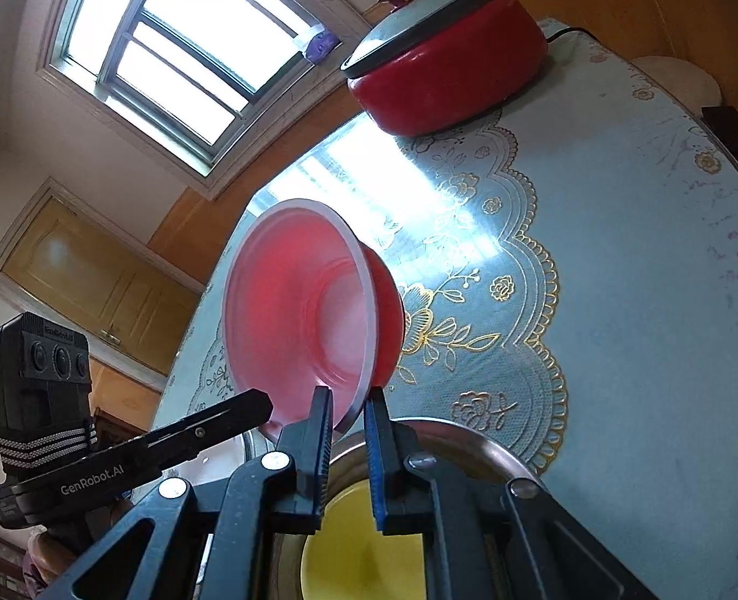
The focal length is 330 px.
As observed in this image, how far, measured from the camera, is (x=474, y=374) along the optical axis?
0.711ft

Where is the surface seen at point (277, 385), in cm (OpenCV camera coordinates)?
(-5.2, 4.9, 18.1)

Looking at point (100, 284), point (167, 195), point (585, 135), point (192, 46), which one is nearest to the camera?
point (585, 135)

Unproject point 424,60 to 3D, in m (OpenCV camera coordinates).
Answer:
(0.073, -0.294, 0.329)

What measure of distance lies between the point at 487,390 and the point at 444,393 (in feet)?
0.11

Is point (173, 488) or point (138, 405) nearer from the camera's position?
point (173, 488)

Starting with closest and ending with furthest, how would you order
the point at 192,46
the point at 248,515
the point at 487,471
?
1. the point at 248,515
2. the point at 487,471
3. the point at 192,46

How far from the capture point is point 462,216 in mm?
308

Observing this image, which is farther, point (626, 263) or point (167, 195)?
point (167, 195)

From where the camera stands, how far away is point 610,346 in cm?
16.0

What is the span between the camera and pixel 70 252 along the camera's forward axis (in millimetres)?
1879

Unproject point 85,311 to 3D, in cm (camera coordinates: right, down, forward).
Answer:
(-221.2, 7.7, 191.1)

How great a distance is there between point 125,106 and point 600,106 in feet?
7.29

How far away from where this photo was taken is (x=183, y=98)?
1.40m

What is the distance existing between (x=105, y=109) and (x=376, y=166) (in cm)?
194.1

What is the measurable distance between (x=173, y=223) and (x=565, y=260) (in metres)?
2.52

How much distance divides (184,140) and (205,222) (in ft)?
2.02

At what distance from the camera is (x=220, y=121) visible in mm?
1540

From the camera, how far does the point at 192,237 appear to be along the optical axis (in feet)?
7.23

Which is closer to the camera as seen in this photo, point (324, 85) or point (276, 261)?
point (276, 261)

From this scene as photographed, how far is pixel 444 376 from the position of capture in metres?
0.23

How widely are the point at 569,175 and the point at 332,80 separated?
4.138ft

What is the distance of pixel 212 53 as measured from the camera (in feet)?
3.84
